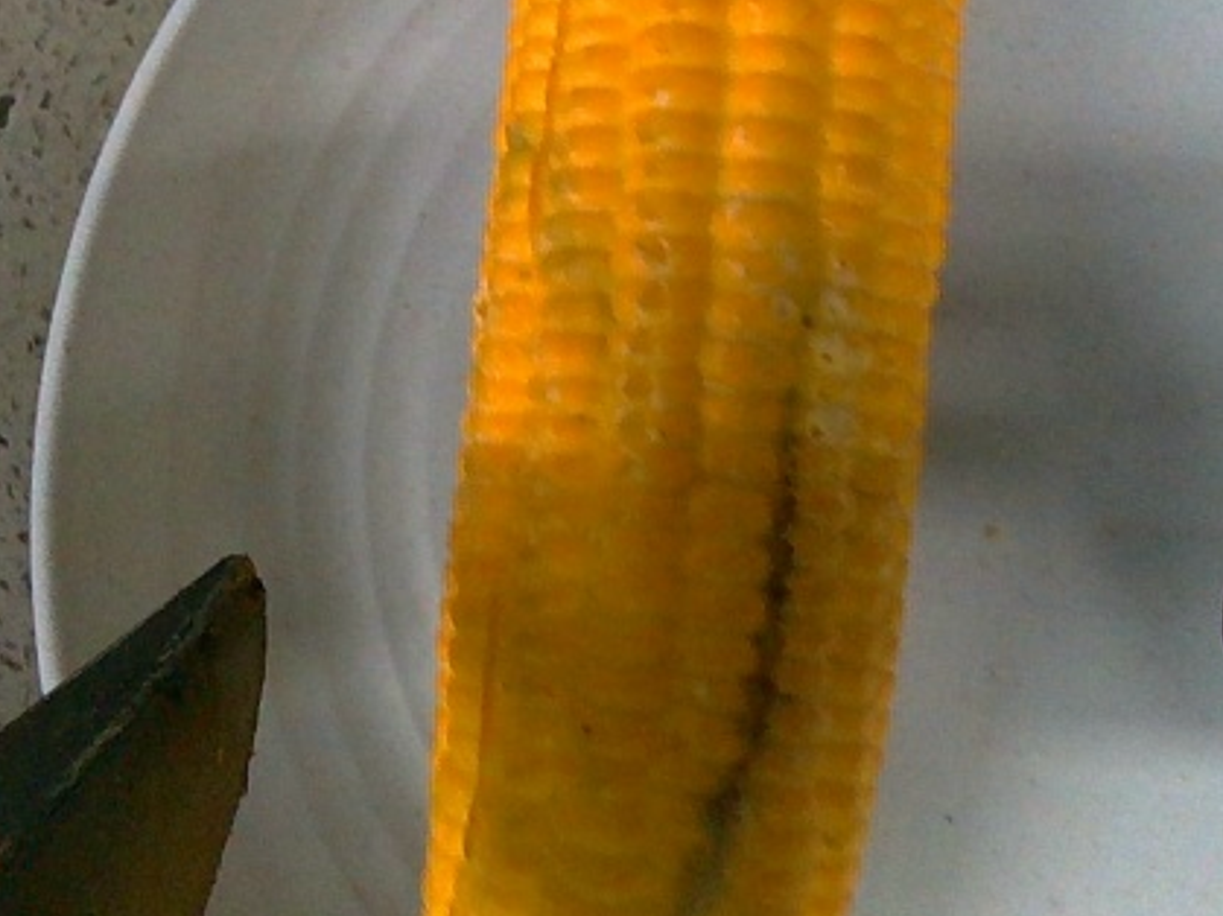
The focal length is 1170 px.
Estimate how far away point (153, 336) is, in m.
0.142
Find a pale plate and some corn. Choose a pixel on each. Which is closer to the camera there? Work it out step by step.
Pale plate: at (1174, 196), depth ≈ 14.5 cm
Corn: at (719, 366), depth ≈ 10.1 cm
Depths: 10.1 < 14.5
Answer: corn
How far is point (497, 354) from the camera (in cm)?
11.1
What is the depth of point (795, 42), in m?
0.106
